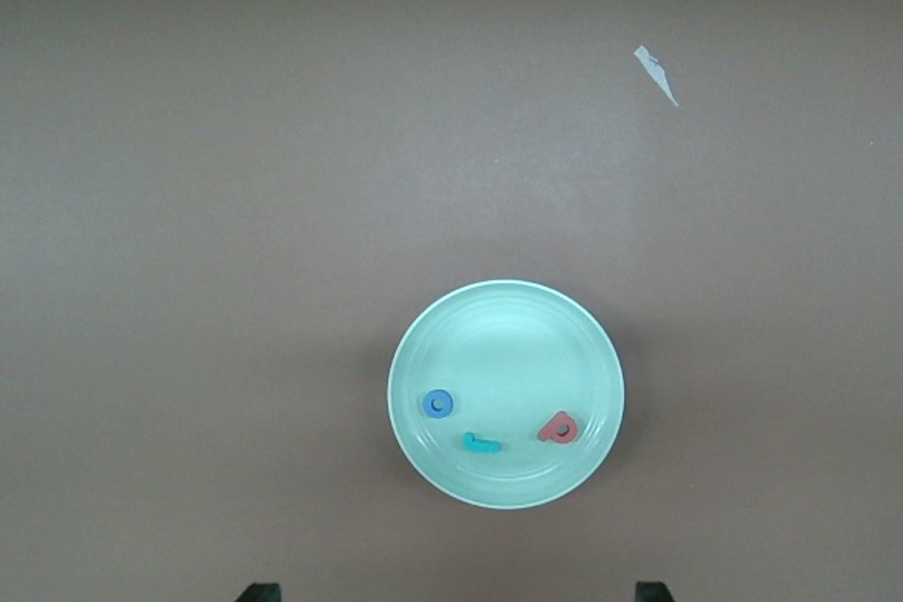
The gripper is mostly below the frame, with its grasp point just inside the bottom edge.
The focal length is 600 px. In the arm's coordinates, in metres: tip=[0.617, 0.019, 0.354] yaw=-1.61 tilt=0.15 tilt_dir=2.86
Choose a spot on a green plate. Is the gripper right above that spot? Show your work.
Green plate: pixel (518, 356)
Spot straight below the gripper: (500, 347)
Offset right in the image ≈ 0.015 m
Offset up in the image ≈ -0.008 m
Image right, in the arm's axes = (cos(yaw), sin(yaw)) = (cos(-1.61), sin(-1.61)) = (-0.039, -0.999)
Image up, in the arm's axes = (-sin(yaw), cos(yaw)) = (0.999, -0.039)
Move = offset right · image right + offset up · image up = 0.015 · (-0.039, -0.999) + (-0.008) · (0.999, -0.039) = (-0.009, -0.015) m
Target = tip + move = (0.617, 0.019) + (-0.009, -0.015) = (0.608, 0.004) m
Length of the move = √((-0.009)² + (-0.015)²) = 0.017 m
Lined up (within 0.02 m)? 0.017 < 0.02, so yes
